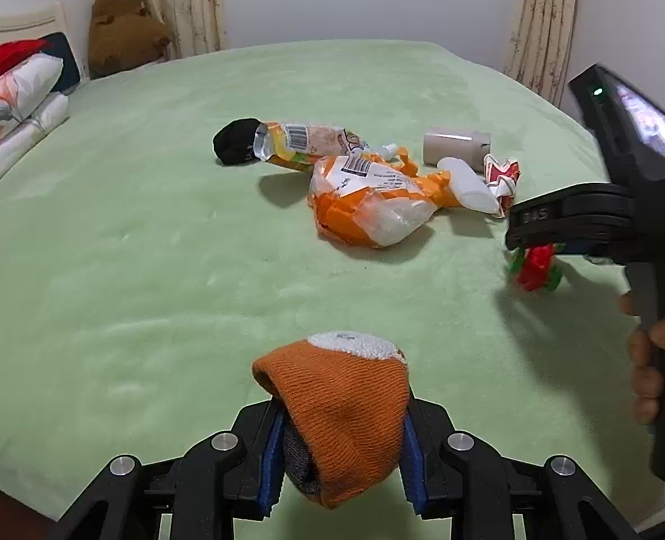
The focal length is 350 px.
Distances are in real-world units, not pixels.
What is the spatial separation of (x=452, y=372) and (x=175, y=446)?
0.534 ft

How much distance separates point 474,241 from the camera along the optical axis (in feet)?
0.887

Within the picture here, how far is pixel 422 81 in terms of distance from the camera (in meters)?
0.699

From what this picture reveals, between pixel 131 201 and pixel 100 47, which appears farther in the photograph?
pixel 100 47

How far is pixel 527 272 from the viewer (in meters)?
0.218

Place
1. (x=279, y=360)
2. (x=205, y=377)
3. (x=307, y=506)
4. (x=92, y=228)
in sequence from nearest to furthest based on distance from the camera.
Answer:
(x=279, y=360) → (x=307, y=506) → (x=205, y=377) → (x=92, y=228)

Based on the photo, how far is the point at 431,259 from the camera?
254 millimetres

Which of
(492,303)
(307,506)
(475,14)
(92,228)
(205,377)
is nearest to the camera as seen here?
(307,506)

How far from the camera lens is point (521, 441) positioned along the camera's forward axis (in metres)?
0.150

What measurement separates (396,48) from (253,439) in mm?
1391

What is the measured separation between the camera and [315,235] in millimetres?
282

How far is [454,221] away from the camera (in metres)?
0.293

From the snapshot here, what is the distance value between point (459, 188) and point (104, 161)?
55.5cm

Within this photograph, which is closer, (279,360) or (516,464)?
(516,464)

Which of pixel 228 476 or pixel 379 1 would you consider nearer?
pixel 228 476

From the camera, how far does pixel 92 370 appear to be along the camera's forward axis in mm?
190

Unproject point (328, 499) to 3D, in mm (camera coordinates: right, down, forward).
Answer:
(-2, 65, 83)

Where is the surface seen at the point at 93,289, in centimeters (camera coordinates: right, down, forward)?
(-20.8, 1.3, 24.9)

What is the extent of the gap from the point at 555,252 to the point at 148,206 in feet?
1.307

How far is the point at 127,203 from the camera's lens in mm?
352

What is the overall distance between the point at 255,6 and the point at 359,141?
2100 millimetres

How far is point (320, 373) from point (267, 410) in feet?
0.061

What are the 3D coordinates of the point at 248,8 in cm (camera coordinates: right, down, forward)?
(-53.8, -167.0, 167.7)
